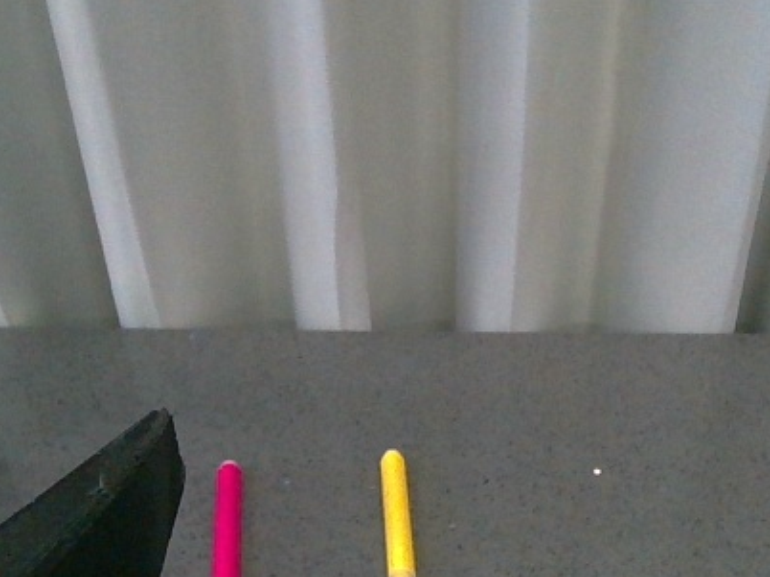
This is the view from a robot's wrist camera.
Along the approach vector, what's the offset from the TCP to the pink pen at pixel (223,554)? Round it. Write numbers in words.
twenty-one centimetres
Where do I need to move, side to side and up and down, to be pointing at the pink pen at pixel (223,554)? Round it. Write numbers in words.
left by twelve centimetres, down by twenty-nine centimetres
